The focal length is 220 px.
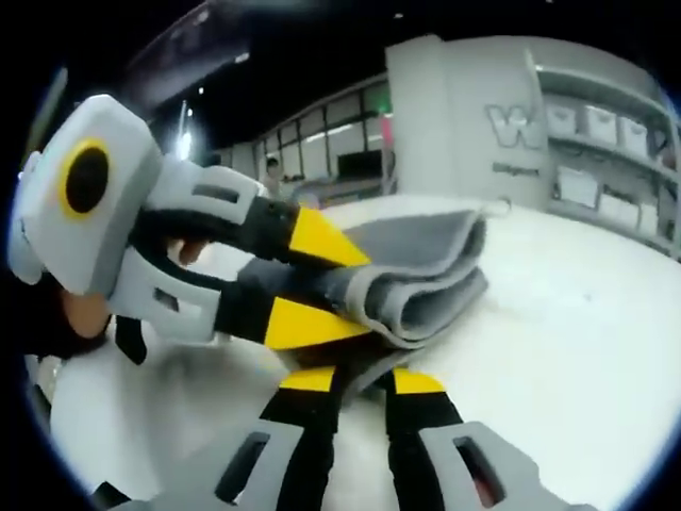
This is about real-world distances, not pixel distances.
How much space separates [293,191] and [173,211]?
232.7cm

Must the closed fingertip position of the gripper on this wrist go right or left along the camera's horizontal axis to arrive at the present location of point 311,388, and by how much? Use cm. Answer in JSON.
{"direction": "left", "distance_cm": 3.0}

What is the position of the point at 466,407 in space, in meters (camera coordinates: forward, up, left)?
(0.101, -0.083, -0.065)

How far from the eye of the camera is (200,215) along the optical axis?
0.256ft

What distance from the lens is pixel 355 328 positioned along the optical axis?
94mm

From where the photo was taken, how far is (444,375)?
0.127 metres

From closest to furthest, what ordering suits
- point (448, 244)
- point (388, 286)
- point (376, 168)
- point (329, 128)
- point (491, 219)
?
point (388, 286), point (448, 244), point (491, 219), point (376, 168), point (329, 128)

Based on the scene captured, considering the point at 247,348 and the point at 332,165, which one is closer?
the point at 247,348

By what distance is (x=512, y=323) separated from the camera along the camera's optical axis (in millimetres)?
158

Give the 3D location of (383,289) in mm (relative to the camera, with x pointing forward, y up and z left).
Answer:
(102, -11, -13)

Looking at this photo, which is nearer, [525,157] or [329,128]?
[525,157]

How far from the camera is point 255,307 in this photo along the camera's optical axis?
7.8 centimetres

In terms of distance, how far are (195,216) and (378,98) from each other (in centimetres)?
394.5

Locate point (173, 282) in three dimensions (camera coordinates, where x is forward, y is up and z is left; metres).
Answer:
(0.069, -0.007, 0.073)

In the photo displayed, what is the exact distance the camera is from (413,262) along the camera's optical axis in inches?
5.84

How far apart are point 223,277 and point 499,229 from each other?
532mm

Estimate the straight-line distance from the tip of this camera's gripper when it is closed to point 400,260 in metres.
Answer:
0.068

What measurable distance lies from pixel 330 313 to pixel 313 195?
6.953ft

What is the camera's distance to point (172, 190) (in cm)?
7.4

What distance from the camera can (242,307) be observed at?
0.077 metres

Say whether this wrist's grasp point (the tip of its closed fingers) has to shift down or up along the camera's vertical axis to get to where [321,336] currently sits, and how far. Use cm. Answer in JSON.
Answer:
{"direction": "up", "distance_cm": 2.7}

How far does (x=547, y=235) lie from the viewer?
0.355 meters

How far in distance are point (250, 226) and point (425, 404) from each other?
100 mm

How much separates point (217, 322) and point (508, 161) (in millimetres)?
2543

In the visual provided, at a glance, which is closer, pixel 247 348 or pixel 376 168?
pixel 247 348

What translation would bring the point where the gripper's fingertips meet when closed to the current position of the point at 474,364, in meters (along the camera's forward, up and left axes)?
(0.002, -0.013, -0.071)

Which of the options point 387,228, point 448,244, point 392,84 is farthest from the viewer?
point 392,84
